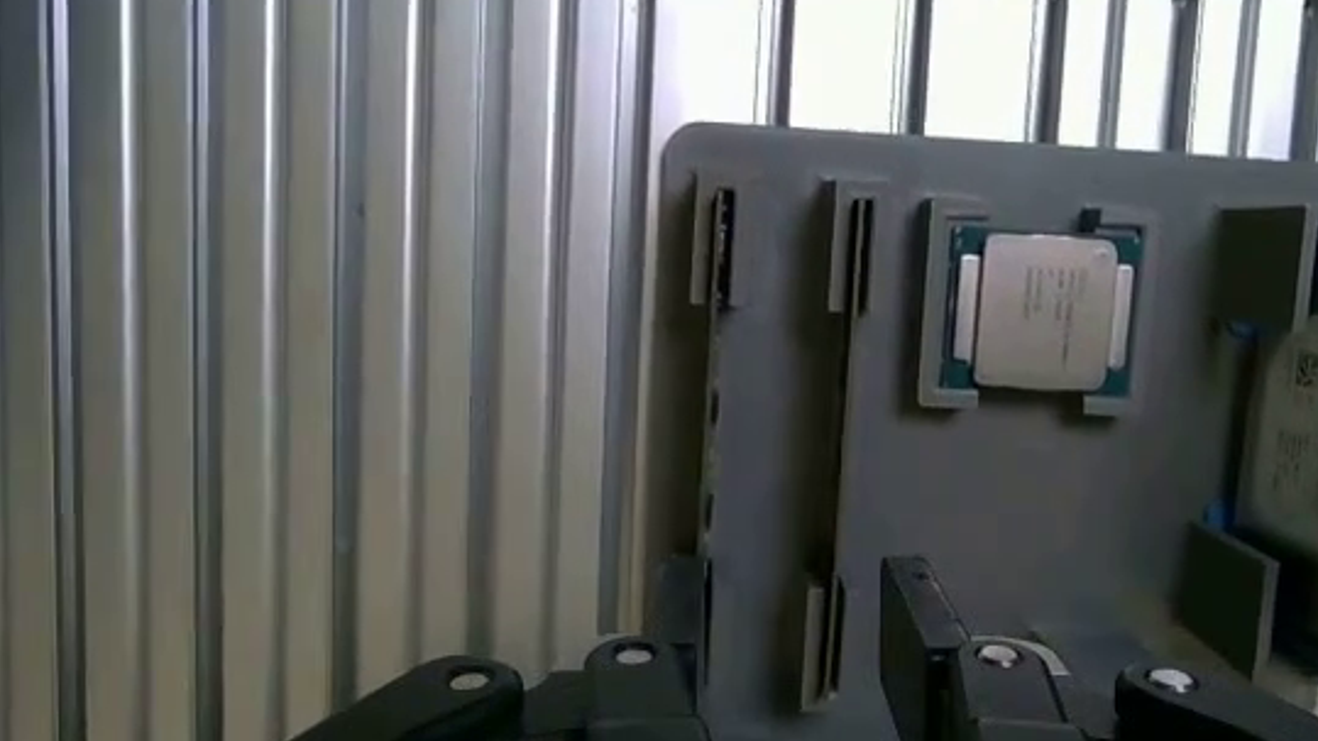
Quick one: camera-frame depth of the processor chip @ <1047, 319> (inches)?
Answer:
Maybe 10.4 in.
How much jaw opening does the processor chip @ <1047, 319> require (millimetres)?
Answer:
Maybe 40 mm.
